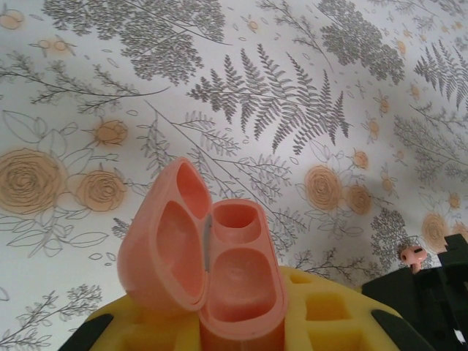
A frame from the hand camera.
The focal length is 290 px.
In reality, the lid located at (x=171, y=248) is 4 centimeters wide.
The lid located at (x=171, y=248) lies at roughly 7 centimeters from the camera.
